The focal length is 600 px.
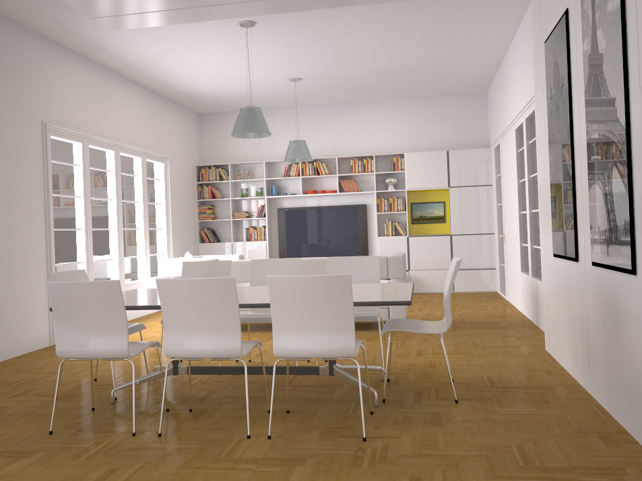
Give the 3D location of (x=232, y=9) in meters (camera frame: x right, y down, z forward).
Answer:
(-0.85, -2.22, 5.67)

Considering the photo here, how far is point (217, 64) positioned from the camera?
26.7ft

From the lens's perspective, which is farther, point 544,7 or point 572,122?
point 544,7

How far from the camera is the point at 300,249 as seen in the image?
36.1ft

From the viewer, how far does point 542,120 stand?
5.17 m

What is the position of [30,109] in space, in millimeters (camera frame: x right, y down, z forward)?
(-3152, -1427, 6446)

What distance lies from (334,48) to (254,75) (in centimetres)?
162

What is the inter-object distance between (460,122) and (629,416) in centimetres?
804

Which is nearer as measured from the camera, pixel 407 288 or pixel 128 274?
pixel 407 288

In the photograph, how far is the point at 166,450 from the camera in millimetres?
3282

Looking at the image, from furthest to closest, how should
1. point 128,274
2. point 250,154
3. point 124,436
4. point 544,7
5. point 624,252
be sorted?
point 250,154 > point 128,274 > point 544,7 > point 124,436 > point 624,252

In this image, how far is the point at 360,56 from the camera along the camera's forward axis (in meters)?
8.00

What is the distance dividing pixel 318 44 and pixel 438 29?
1488 mm

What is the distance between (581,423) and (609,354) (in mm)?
445

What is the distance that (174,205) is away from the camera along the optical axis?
10125 millimetres

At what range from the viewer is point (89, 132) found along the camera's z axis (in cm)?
758

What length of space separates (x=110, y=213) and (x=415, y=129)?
18.2ft

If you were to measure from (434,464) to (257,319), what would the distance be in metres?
2.31

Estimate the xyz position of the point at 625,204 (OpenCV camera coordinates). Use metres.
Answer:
(1.58, -0.19, 3.11)

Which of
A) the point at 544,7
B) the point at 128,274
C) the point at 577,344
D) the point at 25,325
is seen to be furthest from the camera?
the point at 128,274

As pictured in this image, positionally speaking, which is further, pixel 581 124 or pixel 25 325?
pixel 25 325

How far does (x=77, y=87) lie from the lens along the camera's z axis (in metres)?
7.34

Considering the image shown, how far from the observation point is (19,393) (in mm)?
4618
